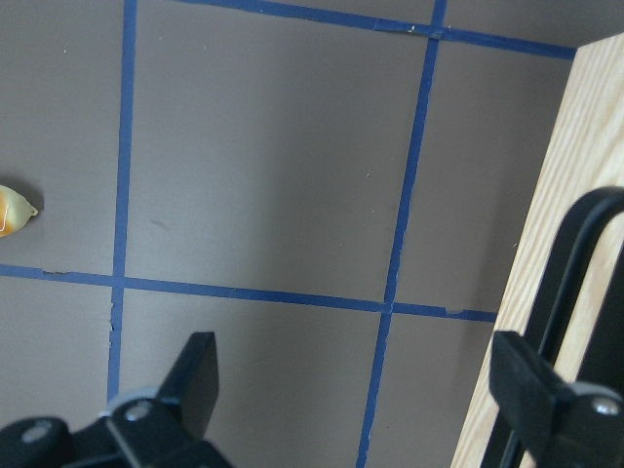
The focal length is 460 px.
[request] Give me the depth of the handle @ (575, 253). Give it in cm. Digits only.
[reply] 16.4
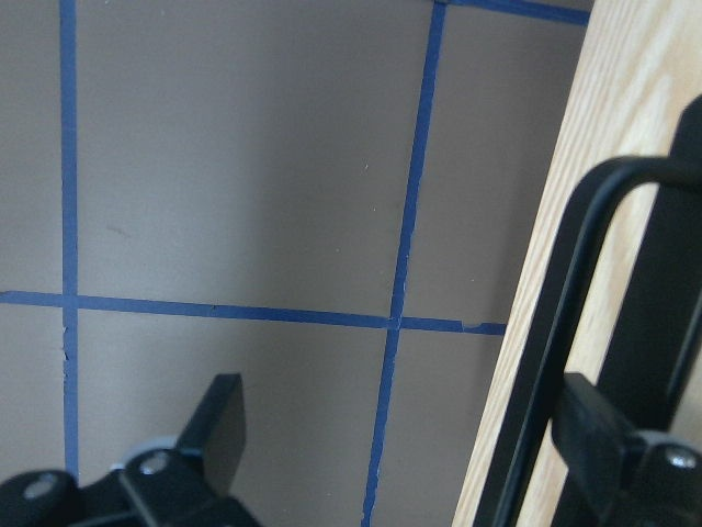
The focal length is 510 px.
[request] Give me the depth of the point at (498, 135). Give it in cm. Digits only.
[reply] 37.6
